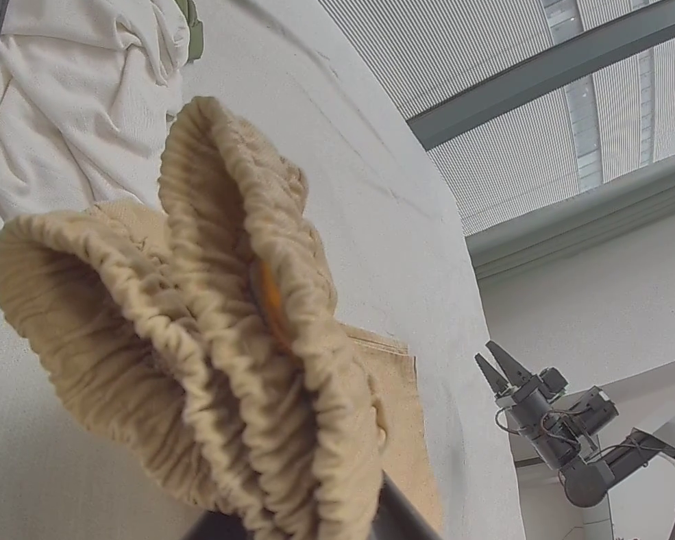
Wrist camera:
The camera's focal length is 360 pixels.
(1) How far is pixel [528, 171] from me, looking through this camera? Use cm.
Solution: That's 158.4 cm.
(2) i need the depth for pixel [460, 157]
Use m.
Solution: It's about 1.507 m away.
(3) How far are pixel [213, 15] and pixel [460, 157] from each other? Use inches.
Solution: Somewhere around 53.9 in.
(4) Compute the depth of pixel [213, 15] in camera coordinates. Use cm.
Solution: It's about 34.0 cm away.
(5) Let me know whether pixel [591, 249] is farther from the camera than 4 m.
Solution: No.
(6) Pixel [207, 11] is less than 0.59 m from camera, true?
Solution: Yes.
